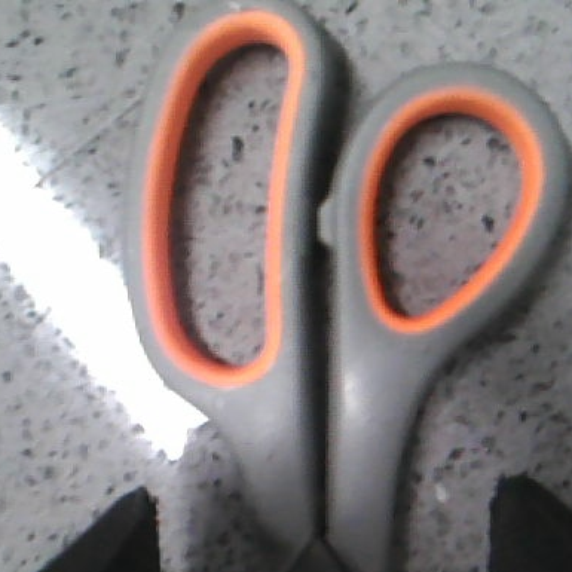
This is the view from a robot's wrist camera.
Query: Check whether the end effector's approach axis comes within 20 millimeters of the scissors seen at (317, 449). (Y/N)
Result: Y.
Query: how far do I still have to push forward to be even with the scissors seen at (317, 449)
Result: About 17 millimeters.
